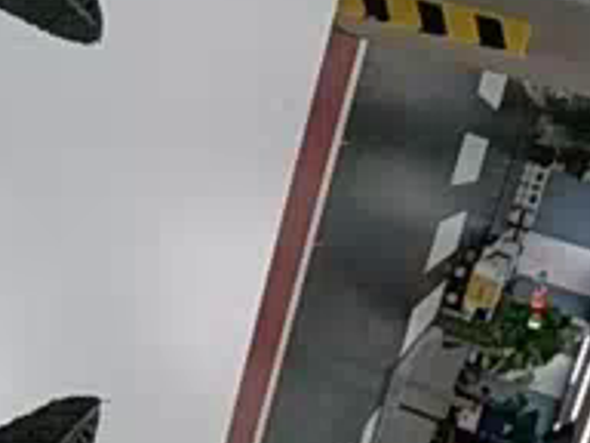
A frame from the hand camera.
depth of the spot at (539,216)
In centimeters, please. 1441.0 cm
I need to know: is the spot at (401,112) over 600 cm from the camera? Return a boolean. False
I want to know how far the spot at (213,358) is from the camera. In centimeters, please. 54.5 cm
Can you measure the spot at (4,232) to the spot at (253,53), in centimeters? 21.1 cm
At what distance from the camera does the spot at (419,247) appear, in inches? 231.9 in
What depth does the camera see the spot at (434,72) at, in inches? 176.7 in
